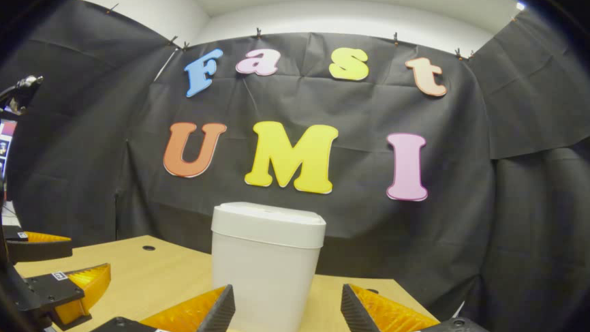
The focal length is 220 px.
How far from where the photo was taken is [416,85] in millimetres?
858

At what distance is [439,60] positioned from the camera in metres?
0.869

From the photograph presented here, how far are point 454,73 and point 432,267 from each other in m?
1.093

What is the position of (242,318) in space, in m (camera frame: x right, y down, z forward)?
(-0.097, 0.311, 0.296)

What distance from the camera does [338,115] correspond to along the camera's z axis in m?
0.900

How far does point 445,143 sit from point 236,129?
0.910 meters

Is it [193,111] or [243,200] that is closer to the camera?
[243,200]

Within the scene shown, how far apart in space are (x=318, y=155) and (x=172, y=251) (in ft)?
2.469

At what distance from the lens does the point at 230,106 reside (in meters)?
0.974

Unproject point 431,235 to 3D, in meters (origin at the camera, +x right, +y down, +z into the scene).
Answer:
(0.546, 0.291, 0.694)

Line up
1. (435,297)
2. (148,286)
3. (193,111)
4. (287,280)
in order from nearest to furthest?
(287,280), (148,286), (435,297), (193,111)

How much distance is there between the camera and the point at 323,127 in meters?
0.888

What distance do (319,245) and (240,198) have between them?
584mm

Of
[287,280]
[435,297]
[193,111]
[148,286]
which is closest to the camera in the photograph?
[287,280]

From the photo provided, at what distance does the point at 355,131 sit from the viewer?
2.849ft

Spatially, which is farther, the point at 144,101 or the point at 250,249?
the point at 144,101

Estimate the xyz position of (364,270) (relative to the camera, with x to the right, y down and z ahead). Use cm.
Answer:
(27.6, 45.8, 72.7)

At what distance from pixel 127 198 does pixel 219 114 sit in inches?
27.22

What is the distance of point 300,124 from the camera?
2.964 feet

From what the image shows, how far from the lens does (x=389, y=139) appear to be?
816 millimetres

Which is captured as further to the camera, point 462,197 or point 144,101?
point 144,101

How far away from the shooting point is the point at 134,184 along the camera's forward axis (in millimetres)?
891

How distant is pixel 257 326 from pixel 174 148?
924 mm
